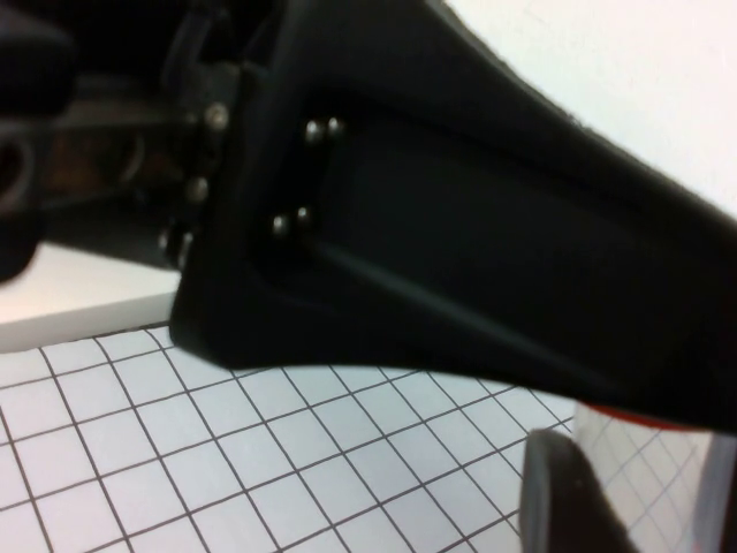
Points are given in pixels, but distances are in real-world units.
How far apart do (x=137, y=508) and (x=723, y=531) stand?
1.309ft

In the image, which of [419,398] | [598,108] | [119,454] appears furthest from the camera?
[598,108]

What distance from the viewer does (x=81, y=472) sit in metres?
0.450

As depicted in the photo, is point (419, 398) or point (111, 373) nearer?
point (111, 373)

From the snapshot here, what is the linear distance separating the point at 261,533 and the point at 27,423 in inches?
6.89

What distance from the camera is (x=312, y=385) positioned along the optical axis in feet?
1.837

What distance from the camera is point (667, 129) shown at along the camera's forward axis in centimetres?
60.0

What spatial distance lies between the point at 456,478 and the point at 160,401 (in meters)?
0.225

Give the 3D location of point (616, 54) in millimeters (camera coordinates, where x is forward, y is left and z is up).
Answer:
(613, -225, 201)

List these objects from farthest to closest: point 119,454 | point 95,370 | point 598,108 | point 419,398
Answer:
point 598,108 > point 419,398 > point 95,370 > point 119,454

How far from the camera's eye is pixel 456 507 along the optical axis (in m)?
0.499

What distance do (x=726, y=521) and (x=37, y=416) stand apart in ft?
1.520

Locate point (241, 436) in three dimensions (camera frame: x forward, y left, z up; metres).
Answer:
(0.503, 0.085, -0.109)

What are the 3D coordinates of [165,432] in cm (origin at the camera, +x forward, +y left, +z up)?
(49.0, 13.6, -10.4)

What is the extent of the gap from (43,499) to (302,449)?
6.73 inches

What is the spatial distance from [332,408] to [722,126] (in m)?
0.386

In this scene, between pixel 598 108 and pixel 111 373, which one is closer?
pixel 111 373

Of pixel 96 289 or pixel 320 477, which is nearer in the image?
pixel 320 477

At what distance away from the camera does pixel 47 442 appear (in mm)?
462

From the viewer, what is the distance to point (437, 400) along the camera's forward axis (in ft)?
1.905

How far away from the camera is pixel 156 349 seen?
54.9cm

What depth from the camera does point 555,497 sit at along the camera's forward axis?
89 mm

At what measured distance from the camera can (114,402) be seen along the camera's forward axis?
19.68 inches
